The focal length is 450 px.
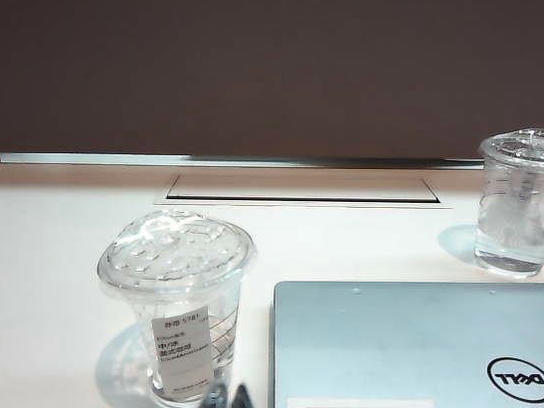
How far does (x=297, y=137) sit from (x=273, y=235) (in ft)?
0.803

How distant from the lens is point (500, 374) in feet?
0.994

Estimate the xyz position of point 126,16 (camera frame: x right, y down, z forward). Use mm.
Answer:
(-203, -262, 644)

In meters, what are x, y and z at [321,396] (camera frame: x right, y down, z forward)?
(0.032, 0.123, 0.285)

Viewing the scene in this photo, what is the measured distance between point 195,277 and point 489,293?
26.9 cm

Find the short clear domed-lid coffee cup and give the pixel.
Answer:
(179, 307)

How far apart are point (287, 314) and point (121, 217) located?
11.86 inches

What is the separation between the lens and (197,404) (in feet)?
0.984

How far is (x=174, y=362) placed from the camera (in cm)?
27.3

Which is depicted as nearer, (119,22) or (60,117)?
(119,22)

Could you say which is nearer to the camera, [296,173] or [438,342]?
[438,342]

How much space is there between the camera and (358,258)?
1.585 ft

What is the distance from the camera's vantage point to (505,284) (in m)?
0.403

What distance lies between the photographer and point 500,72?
0.669 m

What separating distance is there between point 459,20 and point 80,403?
64.4cm

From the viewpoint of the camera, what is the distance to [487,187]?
0.443m

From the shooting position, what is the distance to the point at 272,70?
0.674 m
